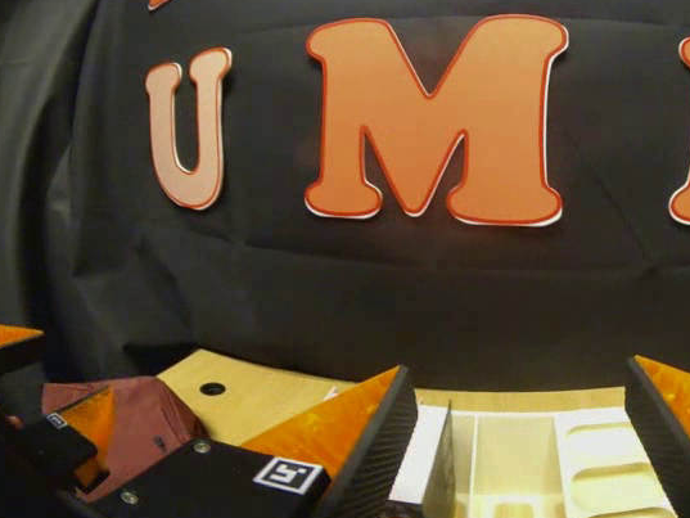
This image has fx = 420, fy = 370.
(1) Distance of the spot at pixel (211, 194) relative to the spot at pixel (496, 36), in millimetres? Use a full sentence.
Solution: The distance from the spot at pixel (496, 36) to the spot at pixel (211, 194) is 523 mm.
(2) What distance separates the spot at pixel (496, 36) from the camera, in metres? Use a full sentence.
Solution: From the viewpoint of this photo, the spot at pixel (496, 36) is 0.400 m away.
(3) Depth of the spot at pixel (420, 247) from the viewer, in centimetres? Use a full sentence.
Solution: In camera coordinates, the spot at pixel (420, 247) has a depth of 56.2 cm.
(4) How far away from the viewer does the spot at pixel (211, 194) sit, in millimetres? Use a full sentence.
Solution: Seen from the camera, the spot at pixel (211, 194) lies at a depth of 684 mm.
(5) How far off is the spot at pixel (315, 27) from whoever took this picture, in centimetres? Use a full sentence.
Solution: Relative to the camera, the spot at pixel (315, 27) sits at a depth of 50.8 cm.
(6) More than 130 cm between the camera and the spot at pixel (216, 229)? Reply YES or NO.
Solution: NO
